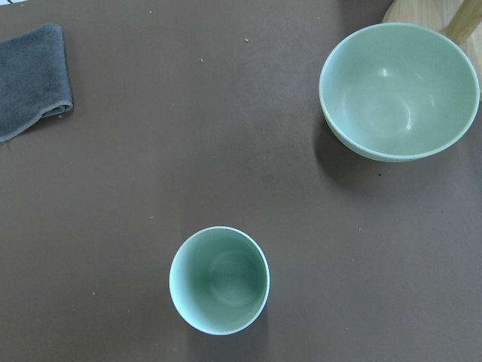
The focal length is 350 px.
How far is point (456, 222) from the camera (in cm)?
32.3
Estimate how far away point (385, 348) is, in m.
0.304
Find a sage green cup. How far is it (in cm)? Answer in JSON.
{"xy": [219, 280], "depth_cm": 33.8}
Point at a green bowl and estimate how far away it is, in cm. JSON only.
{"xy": [400, 91], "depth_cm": 35.0}
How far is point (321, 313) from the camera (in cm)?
31.8
